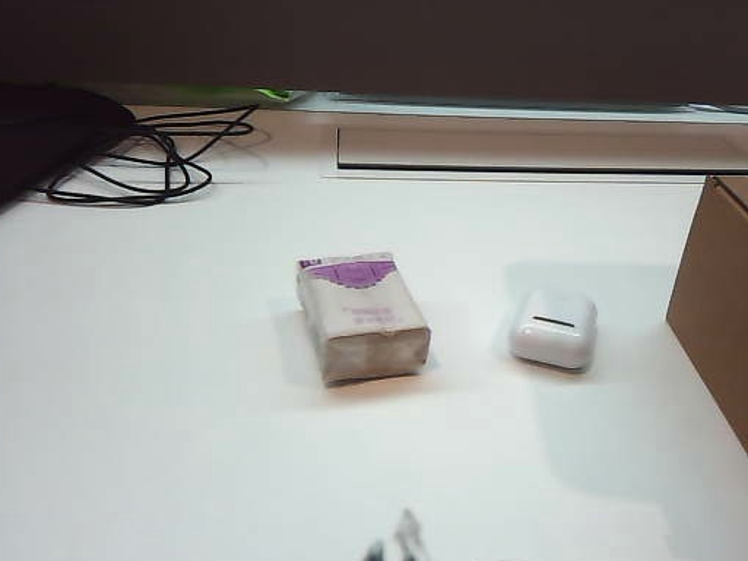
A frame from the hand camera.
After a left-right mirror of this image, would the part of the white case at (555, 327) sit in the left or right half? left
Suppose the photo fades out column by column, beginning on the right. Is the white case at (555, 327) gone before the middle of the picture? yes
